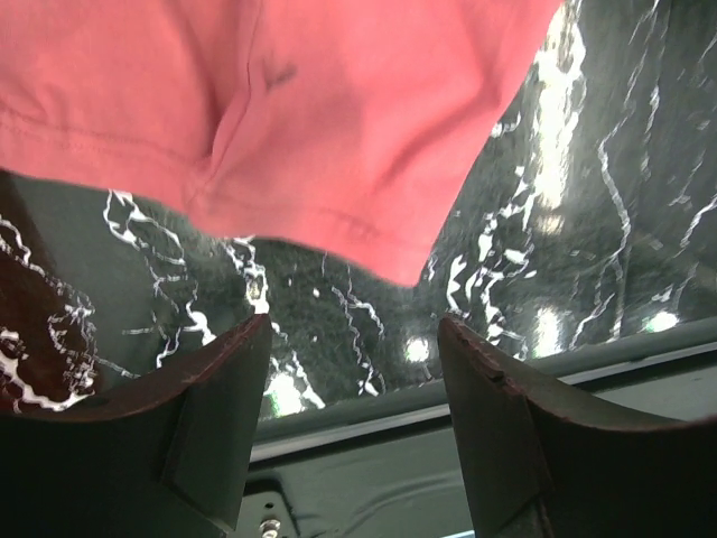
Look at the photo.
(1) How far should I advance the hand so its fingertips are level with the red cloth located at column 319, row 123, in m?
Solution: 0.090 m ahead.
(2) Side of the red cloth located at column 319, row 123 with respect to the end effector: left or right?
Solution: Left, that's it.
